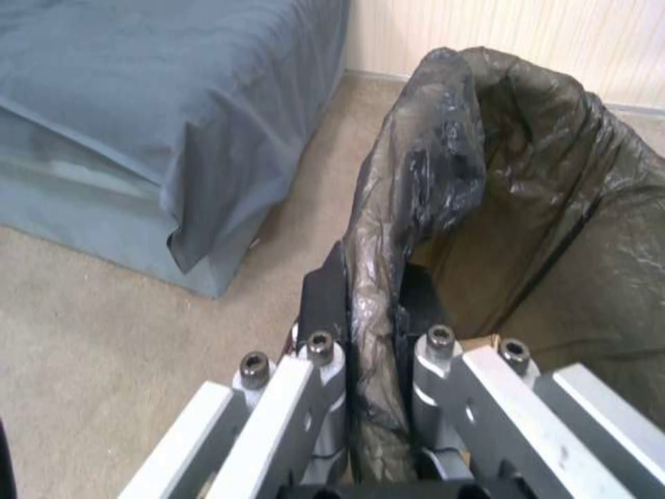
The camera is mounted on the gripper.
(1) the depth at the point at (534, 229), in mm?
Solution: 204mm
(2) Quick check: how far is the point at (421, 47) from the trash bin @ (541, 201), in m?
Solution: 0.956m
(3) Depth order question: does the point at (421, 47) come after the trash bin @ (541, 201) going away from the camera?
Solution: yes
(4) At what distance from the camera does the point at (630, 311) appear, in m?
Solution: 0.183m
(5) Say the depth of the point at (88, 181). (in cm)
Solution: 49.3cm
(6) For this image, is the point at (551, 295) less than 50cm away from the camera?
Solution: yes
